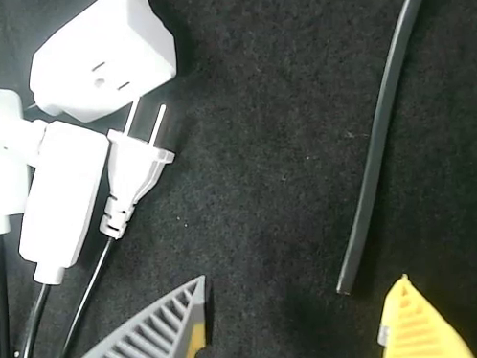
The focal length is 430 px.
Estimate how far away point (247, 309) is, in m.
0.150
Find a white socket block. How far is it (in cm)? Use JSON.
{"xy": [102, 55], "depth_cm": 15.3}
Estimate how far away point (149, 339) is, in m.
0.099
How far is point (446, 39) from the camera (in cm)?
13.4
